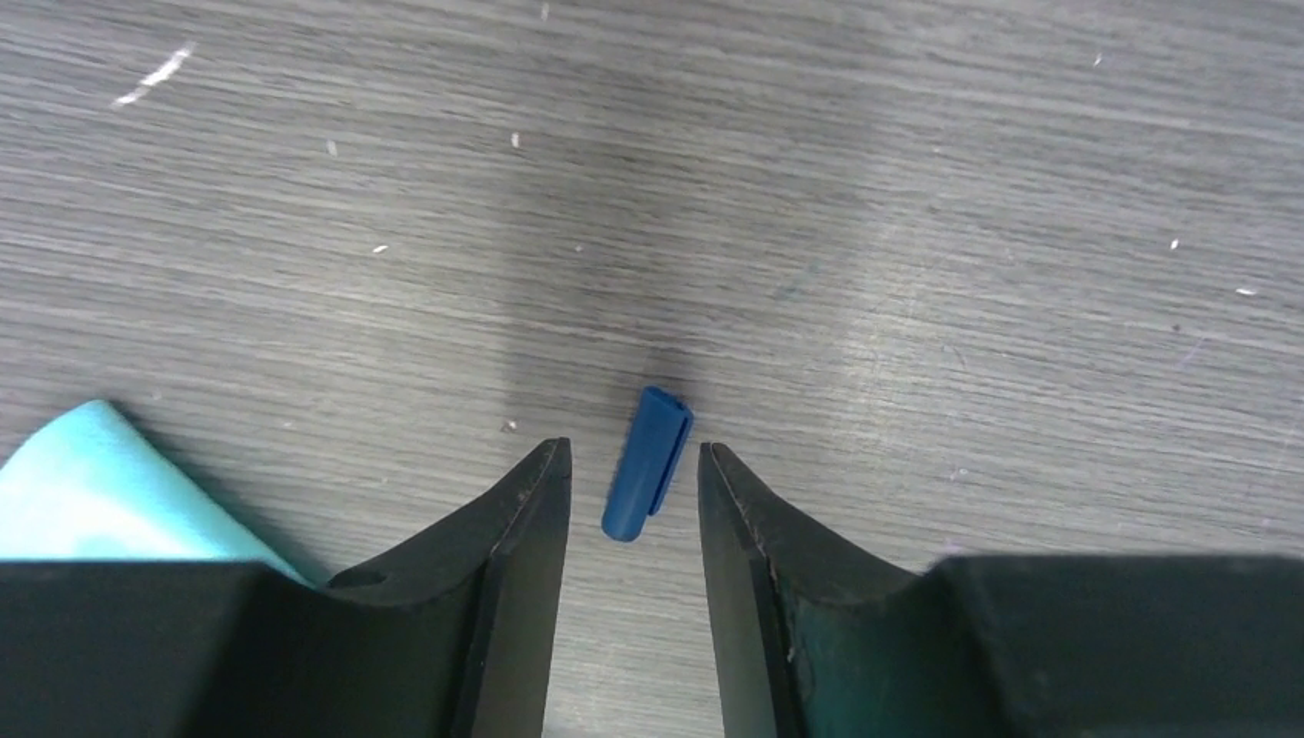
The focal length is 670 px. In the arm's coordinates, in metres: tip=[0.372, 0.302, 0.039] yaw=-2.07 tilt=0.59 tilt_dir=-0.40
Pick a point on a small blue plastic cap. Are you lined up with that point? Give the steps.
Small blue plastic cap: pixel (649, 458)
Spot straight below the gripper: (636, 428)
Offset right in the picture ≈ 0.003 m
Offset up in the picture ≈ -0.008 m
Picture right, in the arm's axes = (cos(yaw), sin(yaw)) = (cos(-2.07), sin(-2.07)) = (-0.479, -0.878)
Picture up, in the arm's axes = (-sin(yaw), cos(yaw)) = (0.878, -0.479)
Move = offset right × picture right + offset up × picture up = 0.003 × (-0.479, -0.878) + (-0.008) × (0.878, -0.479) = (-0.008, 0.001) m
New position = tip + move = (0.372, 0.302) + (-0.008, 0.001) = (0.364, 0.303) m
Distance to move = √((-0.008)² + 0.001²) = 0.008 m
Lined up (within 0.02 m)? 0.008 < 0.02, so yes
